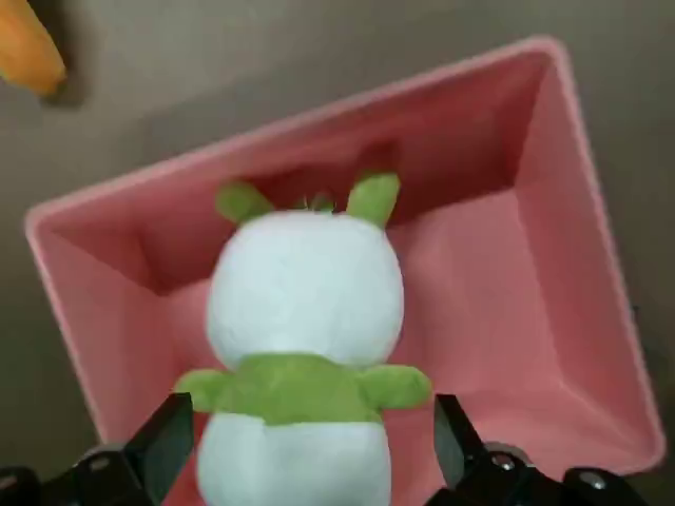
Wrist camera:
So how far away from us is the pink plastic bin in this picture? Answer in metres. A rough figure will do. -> 0.31 metres.
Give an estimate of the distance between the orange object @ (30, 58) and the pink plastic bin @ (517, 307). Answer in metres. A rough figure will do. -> 0.41 metres.
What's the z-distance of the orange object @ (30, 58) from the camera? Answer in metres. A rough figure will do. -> 0.30 metres.
